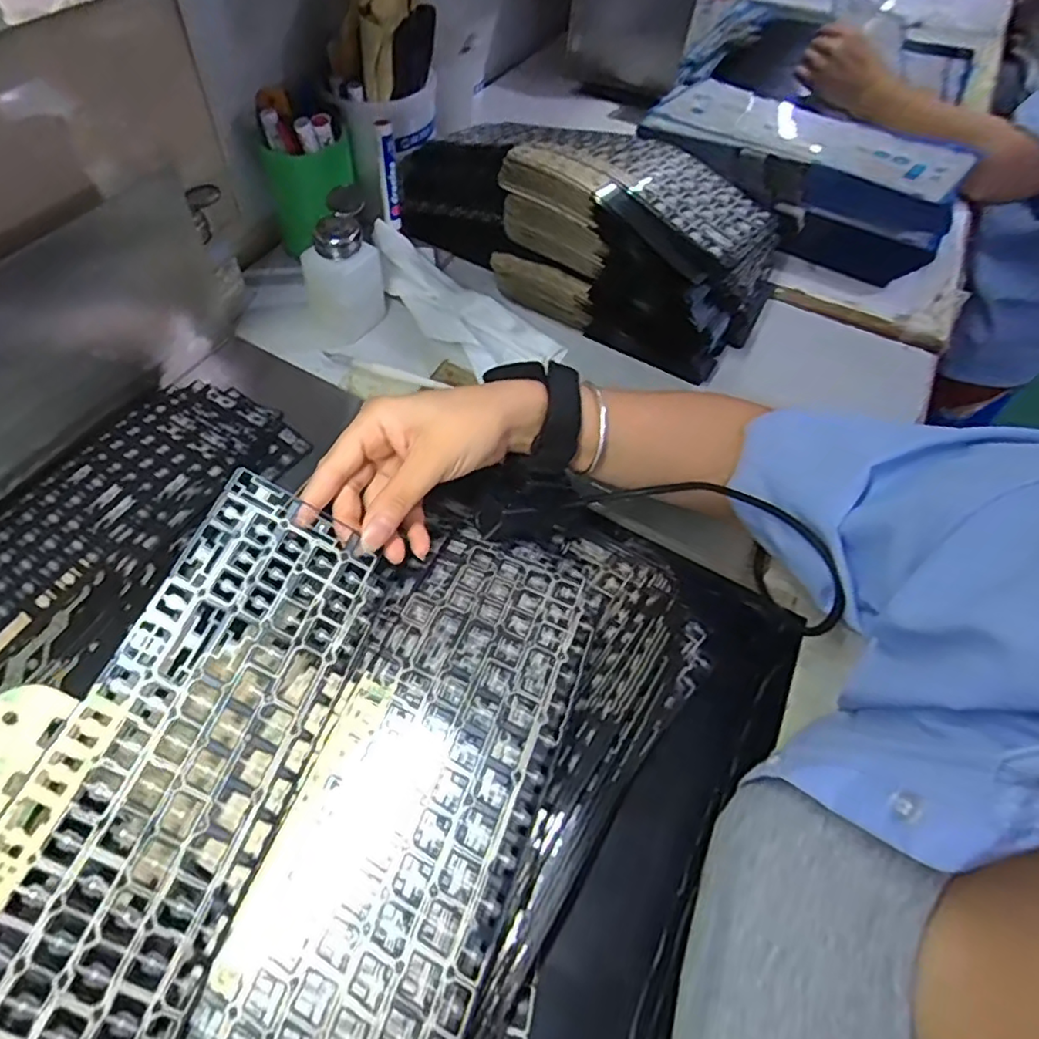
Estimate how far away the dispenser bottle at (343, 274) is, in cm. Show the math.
Edge pixels: (332, 191), (365, 335)
True size ≈ 13.3 cm
Apparent size = √((365 - 332)² + (335 - 191)²) = 148 px
Focal length ≈ 600 px
Depth = focal length · true size / apparent size = 600 · 13.3 / 148 = 53.9 cm
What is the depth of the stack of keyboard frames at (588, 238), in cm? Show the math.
Edge pixels: (406, 156), (753, 324)
True size ≈ 36.3 cm
Apparent size = √((753 - 406)² + (324 - 156)²) = 386 px
Depth = focal length · true size / apparent size = 600 · 36.3 / 386 = 56.4 cm
